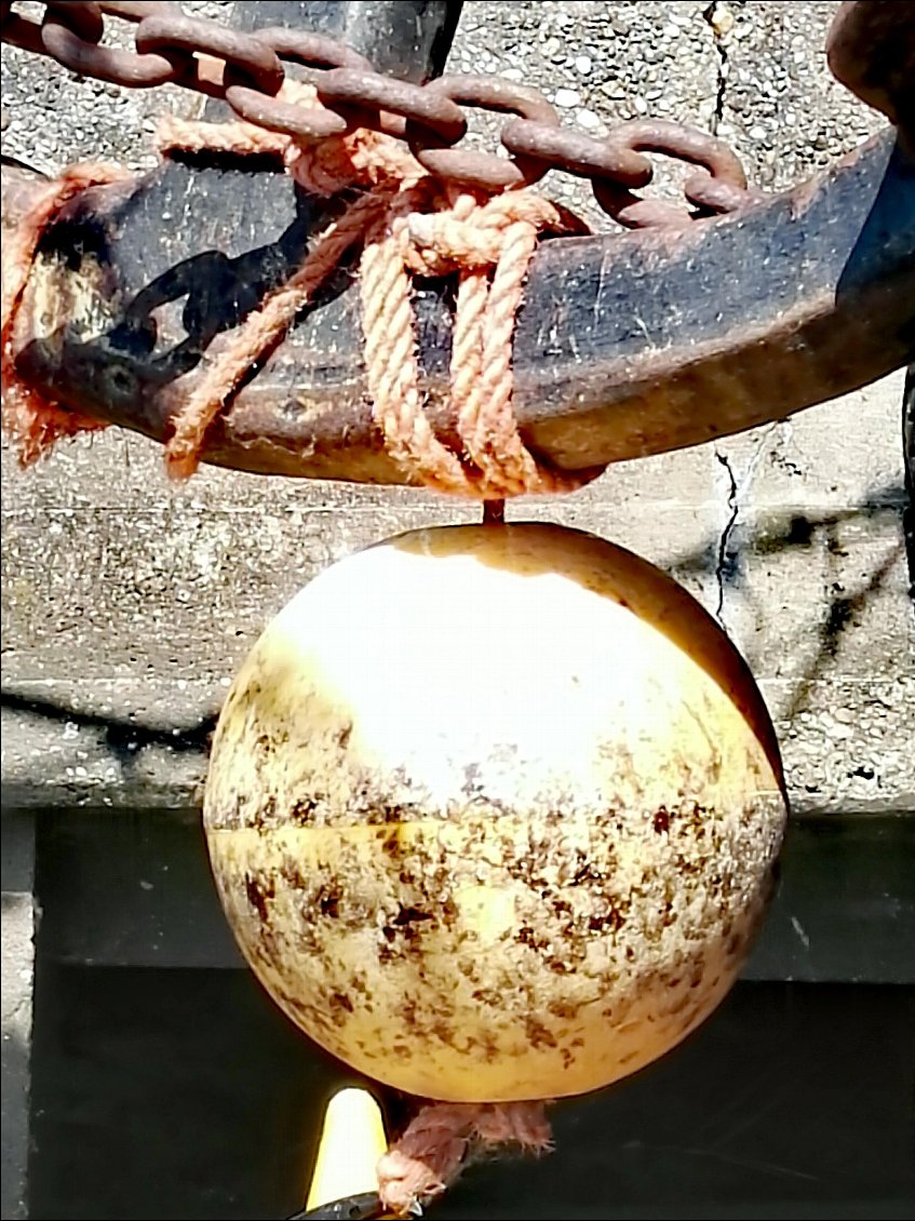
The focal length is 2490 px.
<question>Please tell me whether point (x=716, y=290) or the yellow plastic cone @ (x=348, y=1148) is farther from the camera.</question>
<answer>the yellow plastic cone @ (x=348, y=1148)</answer>
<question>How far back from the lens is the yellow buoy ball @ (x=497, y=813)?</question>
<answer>approximately 116.2 centimeters</answer>
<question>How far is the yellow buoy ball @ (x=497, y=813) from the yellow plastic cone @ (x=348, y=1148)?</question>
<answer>approximately 26.8 centimeters</answer>
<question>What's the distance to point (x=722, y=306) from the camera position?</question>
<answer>approximately 111.3 centimeters</answer>
